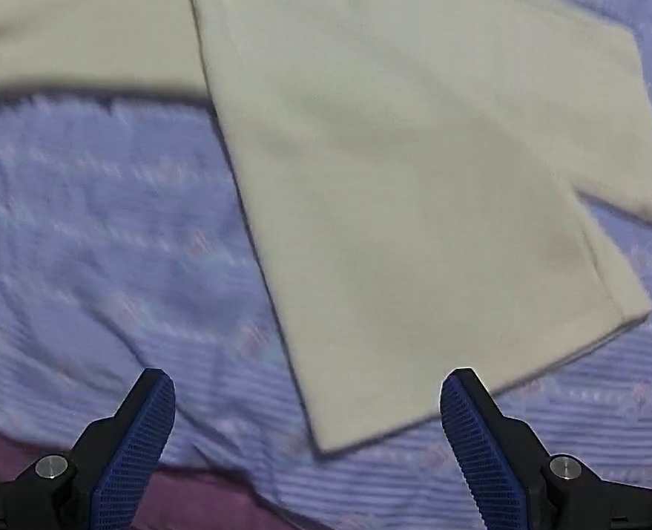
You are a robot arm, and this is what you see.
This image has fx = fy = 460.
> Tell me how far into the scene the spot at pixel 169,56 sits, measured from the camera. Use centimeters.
32.7 cm
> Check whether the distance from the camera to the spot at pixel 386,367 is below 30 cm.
Yes
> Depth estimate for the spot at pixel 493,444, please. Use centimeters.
8.8 cm
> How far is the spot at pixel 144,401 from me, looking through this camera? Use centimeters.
9.8 cm
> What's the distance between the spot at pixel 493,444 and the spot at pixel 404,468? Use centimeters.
18.1 cm
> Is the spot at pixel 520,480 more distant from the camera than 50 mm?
Yes
